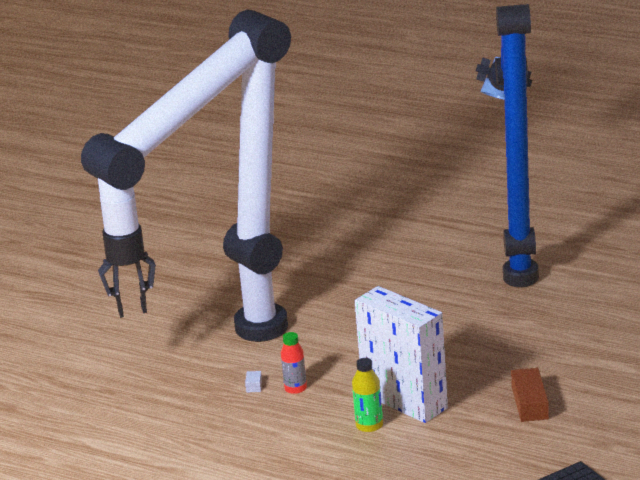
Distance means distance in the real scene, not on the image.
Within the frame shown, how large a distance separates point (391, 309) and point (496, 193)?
0.907 metres

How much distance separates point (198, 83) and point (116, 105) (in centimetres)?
142.1

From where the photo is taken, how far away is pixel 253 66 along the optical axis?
3.863 metres

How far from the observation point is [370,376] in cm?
373.3

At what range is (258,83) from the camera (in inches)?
152.57

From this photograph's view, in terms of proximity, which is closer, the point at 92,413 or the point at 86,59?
the point at 92,413

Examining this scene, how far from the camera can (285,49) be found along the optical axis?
3863 mm

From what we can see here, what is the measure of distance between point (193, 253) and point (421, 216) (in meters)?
0.524

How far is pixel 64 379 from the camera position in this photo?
403.0 centimetres

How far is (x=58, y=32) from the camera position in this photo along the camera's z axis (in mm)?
5638

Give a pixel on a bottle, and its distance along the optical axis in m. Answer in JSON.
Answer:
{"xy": [293, 364], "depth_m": 3.883}

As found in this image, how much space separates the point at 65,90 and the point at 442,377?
187.1 centimetres

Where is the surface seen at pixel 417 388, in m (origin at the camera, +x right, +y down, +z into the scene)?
(0.184, 0.281, 3.764)

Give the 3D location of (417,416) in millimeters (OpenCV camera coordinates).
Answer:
(186, 337, 3799)

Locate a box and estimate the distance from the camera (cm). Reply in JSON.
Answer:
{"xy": [404, 351], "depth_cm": 374.6}

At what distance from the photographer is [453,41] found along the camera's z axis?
5360 millimetres

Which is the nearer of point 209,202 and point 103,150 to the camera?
point 103,150

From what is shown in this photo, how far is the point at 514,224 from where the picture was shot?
13.588 ft

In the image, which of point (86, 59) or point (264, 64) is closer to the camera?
point (264, 64)
